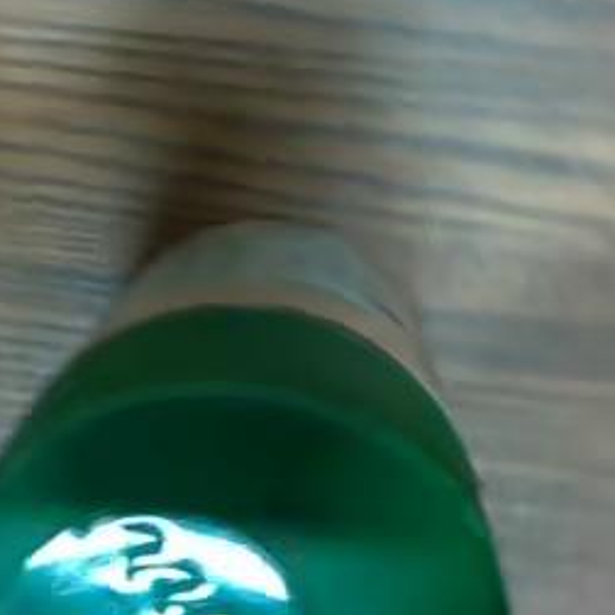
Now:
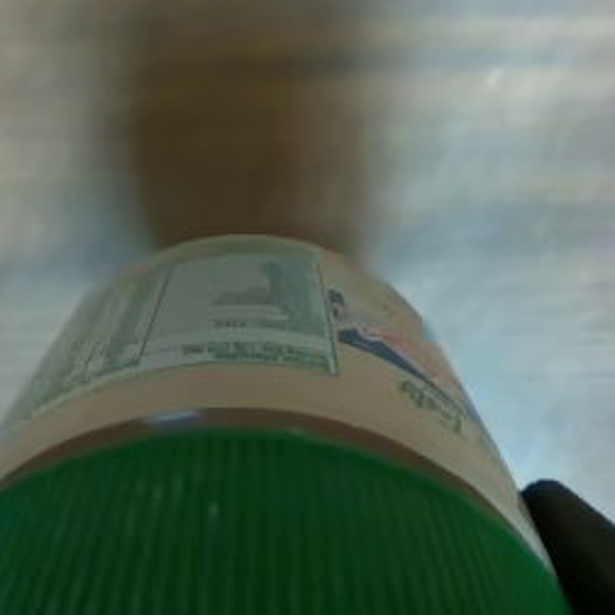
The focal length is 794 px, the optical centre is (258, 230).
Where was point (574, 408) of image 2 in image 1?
out of view
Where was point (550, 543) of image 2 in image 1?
on the gripper
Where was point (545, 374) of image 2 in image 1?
out of view
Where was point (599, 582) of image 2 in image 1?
on the gripper
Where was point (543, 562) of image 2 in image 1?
on the gripper
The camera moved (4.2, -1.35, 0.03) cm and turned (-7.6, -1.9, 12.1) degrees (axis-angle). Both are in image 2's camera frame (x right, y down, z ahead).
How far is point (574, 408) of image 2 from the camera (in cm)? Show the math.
In image 1: out of view, so can't triangulate
Depth ≈ 17.3 cm
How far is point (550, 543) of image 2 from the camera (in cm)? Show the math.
In image 1: it moves with the camera, so can't triangulate
Depth ≈ 7.5 cm
